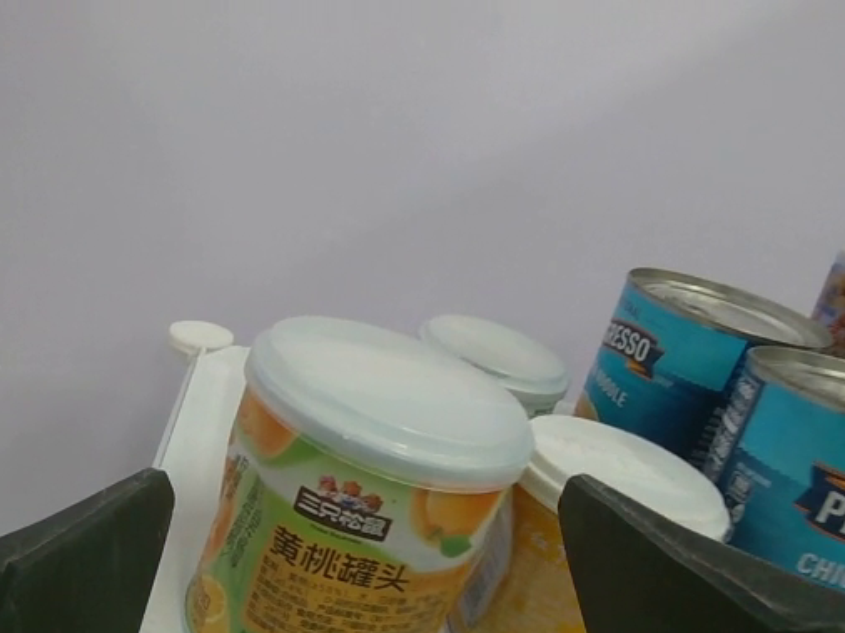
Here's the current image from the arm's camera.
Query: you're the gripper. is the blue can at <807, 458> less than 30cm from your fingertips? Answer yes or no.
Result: Yes
